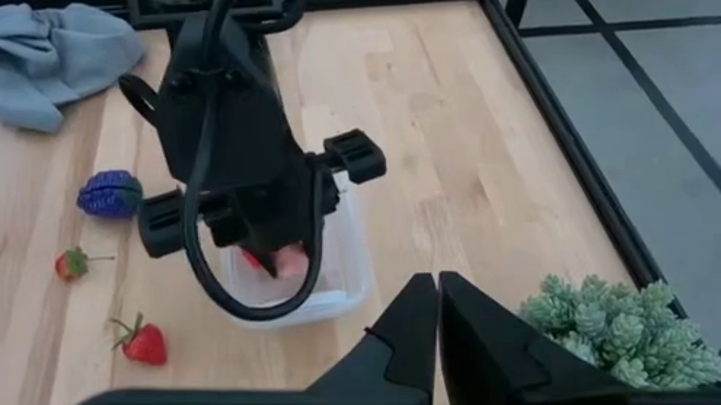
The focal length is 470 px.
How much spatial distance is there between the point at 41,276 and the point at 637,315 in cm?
50.7

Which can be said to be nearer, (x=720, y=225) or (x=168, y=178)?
(x=168, y=178)

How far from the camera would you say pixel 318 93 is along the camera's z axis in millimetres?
611

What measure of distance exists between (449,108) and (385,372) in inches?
22.35

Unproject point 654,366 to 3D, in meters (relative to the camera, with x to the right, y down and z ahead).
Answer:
(0.183, 0.102, 0.280)

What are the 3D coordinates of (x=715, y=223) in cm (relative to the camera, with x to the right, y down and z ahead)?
(120.3, 7.1, 151.5)

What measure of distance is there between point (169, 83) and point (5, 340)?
351 mm

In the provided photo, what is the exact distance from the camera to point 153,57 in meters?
0.651

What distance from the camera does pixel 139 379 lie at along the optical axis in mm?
400

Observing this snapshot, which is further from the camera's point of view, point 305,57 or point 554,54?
point 554,54

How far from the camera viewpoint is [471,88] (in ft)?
2.041

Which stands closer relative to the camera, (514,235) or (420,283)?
(420,283)

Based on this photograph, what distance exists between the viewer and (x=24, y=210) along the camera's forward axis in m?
0.502

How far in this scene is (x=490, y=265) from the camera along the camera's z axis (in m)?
0.464

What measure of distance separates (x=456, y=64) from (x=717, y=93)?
6.220 feet

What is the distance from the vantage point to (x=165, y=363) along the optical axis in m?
0.408

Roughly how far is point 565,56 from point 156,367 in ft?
6.936

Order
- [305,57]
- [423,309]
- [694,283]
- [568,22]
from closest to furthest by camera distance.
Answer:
[423,309] → [305,57] → [694,283] → [568,22]

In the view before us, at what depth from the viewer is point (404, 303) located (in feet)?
0.278

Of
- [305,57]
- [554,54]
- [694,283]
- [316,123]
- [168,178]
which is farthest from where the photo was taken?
[554,54]

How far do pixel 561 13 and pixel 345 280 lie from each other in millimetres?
2282

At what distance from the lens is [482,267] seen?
1.520 feet

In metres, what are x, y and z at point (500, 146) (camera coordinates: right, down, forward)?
(0.169, -0.067, 0.560)
